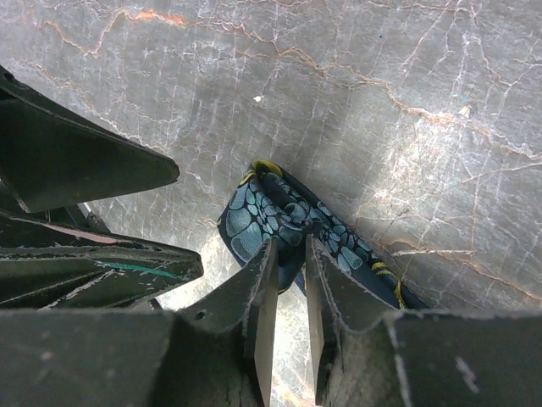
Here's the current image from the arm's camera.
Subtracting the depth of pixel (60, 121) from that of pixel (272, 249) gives -0.033m.
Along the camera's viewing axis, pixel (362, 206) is 0.168m out.
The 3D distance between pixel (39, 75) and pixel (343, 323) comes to 0.398m.
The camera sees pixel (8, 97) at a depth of 0.153m.
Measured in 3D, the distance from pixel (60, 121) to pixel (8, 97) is 0.019m.
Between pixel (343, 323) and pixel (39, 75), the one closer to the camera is pixel (343, 323).
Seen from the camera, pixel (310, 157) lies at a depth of 0.183m.
